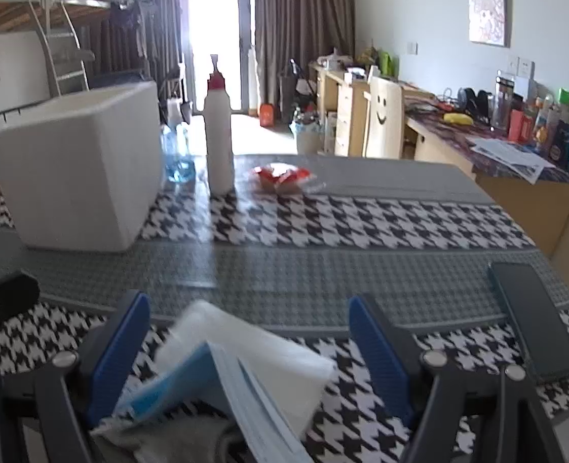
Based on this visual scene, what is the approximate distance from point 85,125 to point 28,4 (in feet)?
6.305

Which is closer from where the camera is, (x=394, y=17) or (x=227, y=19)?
(x=394, y=17)

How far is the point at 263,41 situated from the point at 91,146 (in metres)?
3.561

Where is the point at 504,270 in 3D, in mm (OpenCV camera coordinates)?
(252, 47, 286)

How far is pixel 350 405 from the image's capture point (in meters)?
0.187

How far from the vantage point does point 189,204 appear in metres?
0.402

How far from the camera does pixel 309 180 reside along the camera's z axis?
441mm

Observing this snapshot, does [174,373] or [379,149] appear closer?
[174,373]

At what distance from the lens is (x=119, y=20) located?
206.6cm

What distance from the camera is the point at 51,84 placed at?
130.0 centimetres

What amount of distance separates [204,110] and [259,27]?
135.72 inches

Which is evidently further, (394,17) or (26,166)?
(394,17)

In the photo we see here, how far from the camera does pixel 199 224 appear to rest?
364 mm

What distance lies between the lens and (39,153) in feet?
0.751

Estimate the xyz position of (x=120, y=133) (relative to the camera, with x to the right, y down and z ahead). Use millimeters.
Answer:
(-163, -98, 270)

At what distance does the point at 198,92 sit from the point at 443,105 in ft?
10.510

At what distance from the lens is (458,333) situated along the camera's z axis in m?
0.237
